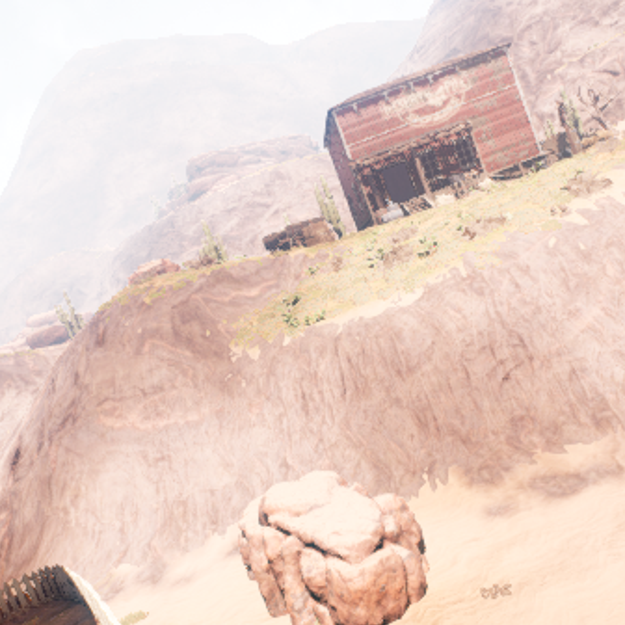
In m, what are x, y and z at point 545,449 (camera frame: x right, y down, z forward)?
(5.60, 3.29, 14.20)

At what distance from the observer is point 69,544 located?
18945 millimetres

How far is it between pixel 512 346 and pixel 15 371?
43149mm

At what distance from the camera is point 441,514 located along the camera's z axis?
13.5 meters

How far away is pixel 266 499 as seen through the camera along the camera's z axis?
12.6 m

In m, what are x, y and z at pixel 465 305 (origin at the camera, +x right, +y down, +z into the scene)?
(4.28, -0.17, 16.57)

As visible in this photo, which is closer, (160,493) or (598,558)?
(598,558)

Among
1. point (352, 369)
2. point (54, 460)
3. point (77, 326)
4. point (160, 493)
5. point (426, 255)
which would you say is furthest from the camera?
point (77, 326)

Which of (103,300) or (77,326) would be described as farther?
(103,300)

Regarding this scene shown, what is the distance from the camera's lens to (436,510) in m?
13.8

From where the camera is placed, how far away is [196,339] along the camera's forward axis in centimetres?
2149

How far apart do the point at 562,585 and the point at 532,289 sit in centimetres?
855

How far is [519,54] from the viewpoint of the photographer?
5832 centimetres

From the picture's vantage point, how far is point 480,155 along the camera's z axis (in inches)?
1211

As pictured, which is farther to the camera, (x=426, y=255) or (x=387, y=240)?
(x=387, y=240)

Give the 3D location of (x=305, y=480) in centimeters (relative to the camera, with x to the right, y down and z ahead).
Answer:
(-14, 371, 1303)

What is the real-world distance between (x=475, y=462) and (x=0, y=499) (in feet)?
60.9

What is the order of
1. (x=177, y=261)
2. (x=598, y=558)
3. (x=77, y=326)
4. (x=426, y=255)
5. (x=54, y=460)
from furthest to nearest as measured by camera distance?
(x=177, y=261), (x=77, y=326), (x=54, y=460), (x=426, y=255), (x=598, y=558)

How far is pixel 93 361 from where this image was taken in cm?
2233

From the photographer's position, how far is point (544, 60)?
5570 centimetres

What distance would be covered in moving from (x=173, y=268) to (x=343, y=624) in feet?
83.1

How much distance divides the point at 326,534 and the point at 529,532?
3.96 metres

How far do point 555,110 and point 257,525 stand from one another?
148 feet
